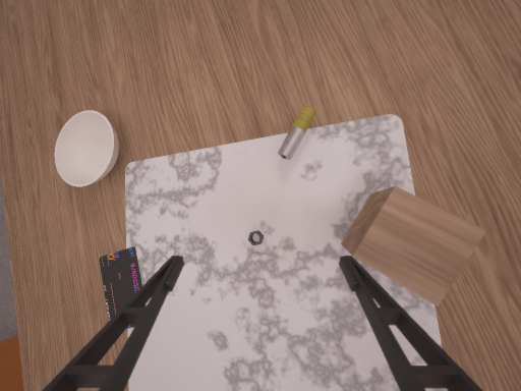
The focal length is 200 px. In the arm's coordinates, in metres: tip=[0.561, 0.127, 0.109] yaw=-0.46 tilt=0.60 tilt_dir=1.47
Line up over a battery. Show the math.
Battery: pixel (297, 131)
Going straight down, the gripper lands at: (283, 238)
Error right in the picture ≈ 0.016 m
Error up in the picture ≈ 0.097 m
Picture right, in the arm's axes = (cos(yaw), sin(yaw)) = (cos(-0.46), sin(-0.46)) = (0.896, -0.444)
Picture up, in the arm's axes = (-sin(yaw), cos(yaw)) = (0.444, 0.896)
Move = error right × picture right + error up × picture up = 0.016 × (0.896, -0.444) + 0.097 × (0.444, 0.896) = (0.057, 0.080) m
Target = tip + move = (0.561, 0.127) + (0.057, 0.080) = (0.618, 0.207) m
Distance to move = √(0.057² + 0.080²) = 0.098 m
Already lined up (within 0.02 m)? 0.098 ≥ 0.02, so no
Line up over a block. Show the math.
Block: pixel (412, 241)
Going straight down, the gripper lands at: (283, 238)
Error right in the picture ≈ 0.085 m
Error up in the picture ≈ 0.006 m
Picture right, in the arm's axes = (cos(yaw), sin(yaw)) = (cos(-0.46), sin(-0.46)) = (0.896, -0.444)
Picture up, in the arm's axes = (-sin(yaw), cos(yaw)) = (0.444, 0.896)
Move = error right × picture right + error up × picture up = 0.085 × (0.896, -0.444) + 0.006 × (0.444, 0.896) = (0.079, -0.032) m
Target = tip + move = (0.561, 0.127) + (0.079, -0.032) = (0.640, 0.095) m
Distance to move = √(0.079² + (-0.032)²) = 0.085 m
Already lined up (within 0.02 m)? 0.085 ≥ 0.02, so no
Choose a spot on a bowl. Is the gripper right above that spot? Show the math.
Bowl: pixel (85, 149)
Going straight down, the gripper lands at: (283, 238)
Error right in the picture ≈ -0.253 m
Error up in the picture ≈ 0.107 m
Picture right, in the arm's axes = (cos(yaw), sin(yaw)) = (cos(-0.46), sin(-0.46)) = (0.896, -0.444)
Picture up, in the arm's axes = (-sin(yaw), cos(yaw)) = (0.444, 0.896)
Move = error right × picture right + error up × picture up = -0.253 × (0.896, -0.444) + 0.107 × (0.444, 0.896) = (-0.179, 0.208) m
Target = tip + move = (0.561, 0.127) + (-0.179, 0.208) = (0.382, 0.335) m
Distance to move = √((-0.179)² + 0.208²) = 0.274 m
Lined up (within 0.02 m)? 0.274 ≥ 0.02, so no
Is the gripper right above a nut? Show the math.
Nut: pixel (251, 239)
Going straight down, the gripper lands at: (283, 238)
Error right in the picture ≈ -0.030 m
Error up in the picture ≈ -0.002 m
Picture right, in the arm's axes = (cos(yaw), sin(yaw)) = (cos(-0.46), sin(-0.46)) = (0.896, -0.444)
Picture up, in the arm's axes = (-sin(yaw), cos(yaw)) = (0.444, 0.896)
Move = error right × picture right + error up × picture up = -0.030 × (0.896, -0.444) + (-0.002) × (0.444, 0.896) = (-0.028, 0.012) m
Target = tip + move = (0.561, 0.127) + (-0.028, 0.012) = (0.533, 0.139) m
Distance to move = √((-0.028)² + 0.012²) = 0.030 m
Lined up (within 0.02 m)? 0.030 ≥ 0.02, so no
